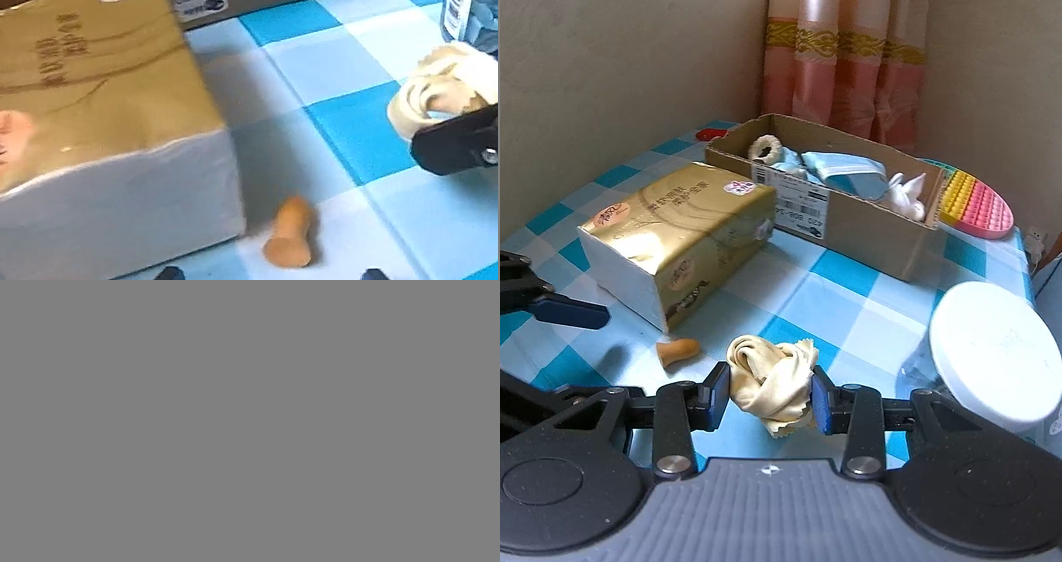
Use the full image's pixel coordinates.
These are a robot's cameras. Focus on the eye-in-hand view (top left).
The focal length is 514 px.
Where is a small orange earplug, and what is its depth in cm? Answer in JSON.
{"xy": [291, 232], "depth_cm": 18.1}
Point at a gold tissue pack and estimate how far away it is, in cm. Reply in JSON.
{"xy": [81, 122], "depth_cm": 15.6}
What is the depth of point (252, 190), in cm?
21.2
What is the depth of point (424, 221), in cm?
19.7
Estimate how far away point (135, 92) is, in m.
0.165
